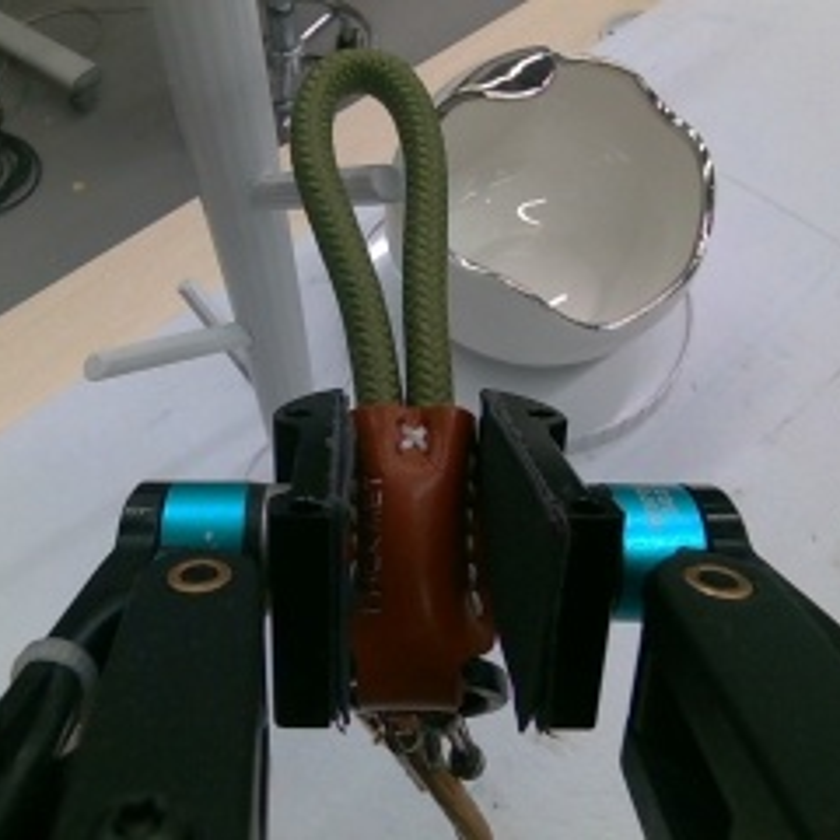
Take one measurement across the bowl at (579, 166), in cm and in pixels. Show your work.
True size ≈ 12.8 cm
Edge pixels: (570, 58), (589, 358)
Size in the image = √((589 − 570)² + (358 − 58)²) = 301 px
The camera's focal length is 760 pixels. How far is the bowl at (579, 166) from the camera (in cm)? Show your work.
Distance = focal length × true size / size in the image = 760 × 12.8 / 301 = 32.3 cm
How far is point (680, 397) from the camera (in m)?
0.354
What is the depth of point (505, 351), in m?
0.315
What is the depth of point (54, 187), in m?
1.367
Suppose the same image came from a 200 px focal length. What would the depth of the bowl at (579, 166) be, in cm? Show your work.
Distance = focal length × true size / size in the image = 200 × 12.8 / 301 = 8.5 cm
